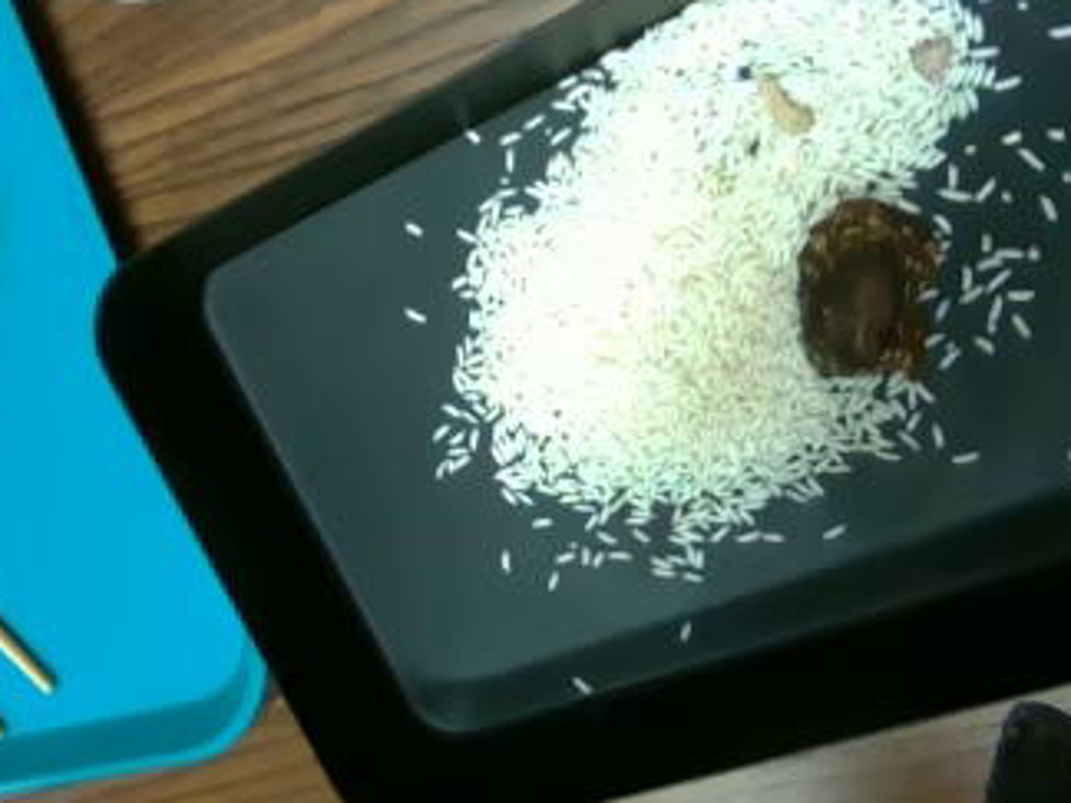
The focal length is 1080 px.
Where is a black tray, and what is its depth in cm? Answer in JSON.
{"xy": [1019, 573], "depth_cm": 27.6}
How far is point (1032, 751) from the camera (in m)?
0.09
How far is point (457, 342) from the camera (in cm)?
30.4
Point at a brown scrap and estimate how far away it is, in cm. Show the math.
Location: (871, 249)
Edge pixels: (867, 199), (867, 371)
Size in pixels = 371 - 199 = 172 px
Actual size ≈ 4.3 cm
Depth = focal length * actual size / size in pixels = 1080 * 4.3 / 172 = 27.0 cm
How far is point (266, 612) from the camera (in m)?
0.31
